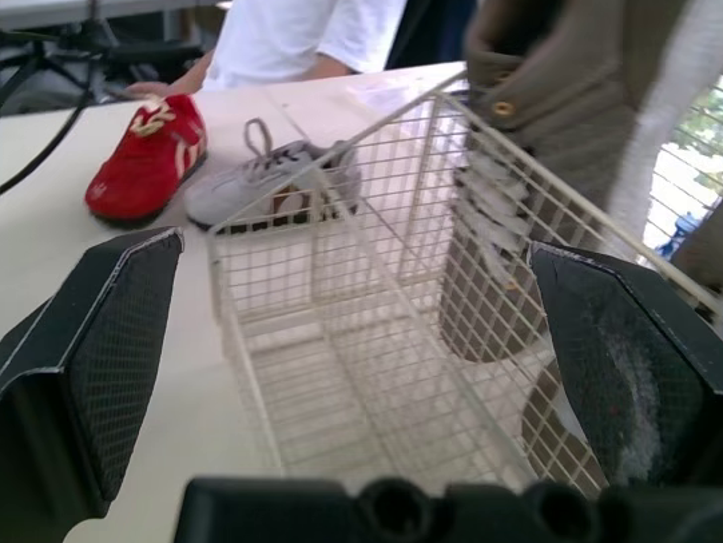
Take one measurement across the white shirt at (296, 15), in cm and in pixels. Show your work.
Physical size: about 33.5 cm
Opposite edges: (223, 24), (405, 3)
Size in the image = sqrt((405 - 223)^2 + (24 - 3)^2) = 183 px
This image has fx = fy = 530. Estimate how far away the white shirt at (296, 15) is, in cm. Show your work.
Distance = focal length * physical size / size in the image = 530 * 33.5 / 183 = 97.0 cm
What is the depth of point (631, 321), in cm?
7.0
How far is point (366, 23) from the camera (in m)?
0.913
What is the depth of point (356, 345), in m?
0.348
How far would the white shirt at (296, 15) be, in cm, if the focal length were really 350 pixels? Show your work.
Distance = focal length * physical size / size in the image = 350 * 33.5 / 183 = 64.1 cm
